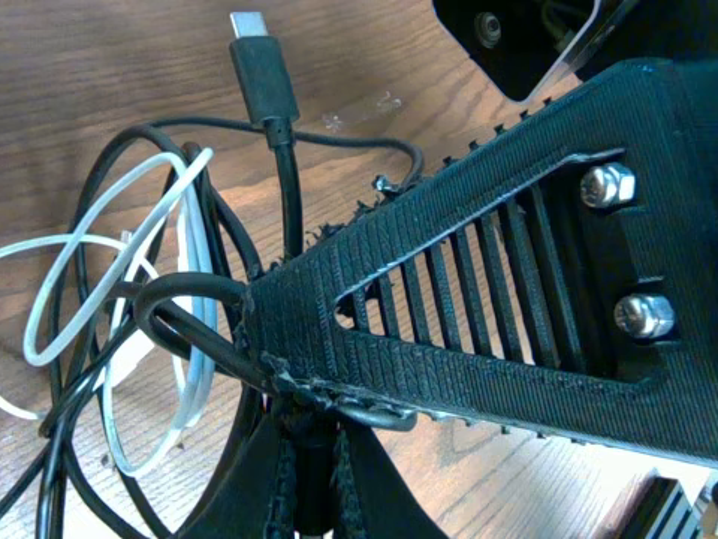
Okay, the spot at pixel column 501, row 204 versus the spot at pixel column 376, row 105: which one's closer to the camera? Of the spot at pixel column 501, row 204 and the spot at pixel column 376, row 105, the lower depth value goes to the spot at pixel column 501, row 204.
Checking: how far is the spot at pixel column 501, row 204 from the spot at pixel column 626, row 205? The 3D distance between the spot at pixel column 501, row 204 and the spot at pixel column 626, row 205 comes to 1.8 centimetres.
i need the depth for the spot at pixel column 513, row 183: The distance from the camera to the spot at pixel column 513, row 183 comes out to 8.1 centimetres.
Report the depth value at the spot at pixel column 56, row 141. From the lens, the spot at pixel column 56, row 141 is about 25.0 centimetres away.
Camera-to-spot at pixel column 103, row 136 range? The spot at pixel column 103, row 136 lies at roughly 26.5 centimetres from the camera.
